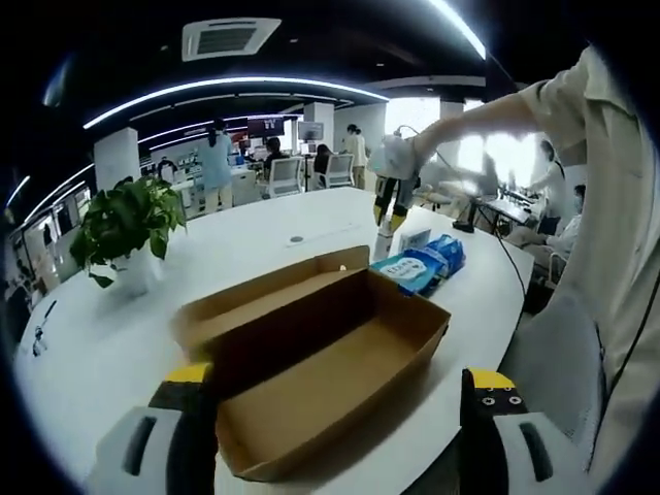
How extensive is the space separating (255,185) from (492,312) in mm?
3096

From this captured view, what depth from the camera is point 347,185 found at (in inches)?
125.60

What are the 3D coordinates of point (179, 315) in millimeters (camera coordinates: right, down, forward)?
(-244, 71, 260)

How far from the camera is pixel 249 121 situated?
92.98 inches

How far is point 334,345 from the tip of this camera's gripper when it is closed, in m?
0.205

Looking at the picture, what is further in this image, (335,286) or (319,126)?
(319,126)

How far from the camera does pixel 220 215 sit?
89.4 centimetres

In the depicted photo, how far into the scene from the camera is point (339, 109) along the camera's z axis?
5085 millimetres

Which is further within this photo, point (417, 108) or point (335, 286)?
point (417, 108)

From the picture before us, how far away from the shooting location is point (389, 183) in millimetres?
399

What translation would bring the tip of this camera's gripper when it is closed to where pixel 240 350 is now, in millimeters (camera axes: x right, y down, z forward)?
(-121, 51, 113)

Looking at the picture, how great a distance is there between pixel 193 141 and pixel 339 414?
6743 millimetres

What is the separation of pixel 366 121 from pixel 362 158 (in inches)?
90.95

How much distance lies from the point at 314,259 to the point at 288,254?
132mm

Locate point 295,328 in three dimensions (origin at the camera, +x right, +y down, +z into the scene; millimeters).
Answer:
(-61, 82, 287)

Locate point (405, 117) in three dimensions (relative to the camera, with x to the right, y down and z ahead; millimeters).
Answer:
(1494, -3452, 3902)

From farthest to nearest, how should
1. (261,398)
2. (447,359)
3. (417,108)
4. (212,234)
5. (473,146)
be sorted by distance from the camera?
(417,108) > (473,146) > (212,234) > (447,359) > (261,398)

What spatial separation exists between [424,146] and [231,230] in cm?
68.3

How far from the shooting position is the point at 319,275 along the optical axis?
1.458 ft

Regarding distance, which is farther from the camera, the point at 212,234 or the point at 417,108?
the point at 417,108

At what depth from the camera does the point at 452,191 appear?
200.1cm

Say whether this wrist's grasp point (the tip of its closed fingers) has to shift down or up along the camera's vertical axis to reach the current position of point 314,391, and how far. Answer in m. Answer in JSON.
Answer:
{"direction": "down", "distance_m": 0.110}

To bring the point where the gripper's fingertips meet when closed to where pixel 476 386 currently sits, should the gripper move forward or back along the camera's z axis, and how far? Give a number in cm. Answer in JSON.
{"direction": "back", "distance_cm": 4.8}

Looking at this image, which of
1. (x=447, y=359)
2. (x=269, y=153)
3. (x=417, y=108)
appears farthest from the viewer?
(x=417, y=108)

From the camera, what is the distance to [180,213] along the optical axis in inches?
18.30

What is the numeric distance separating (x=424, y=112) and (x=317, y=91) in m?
2.537

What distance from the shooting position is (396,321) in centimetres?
33.0
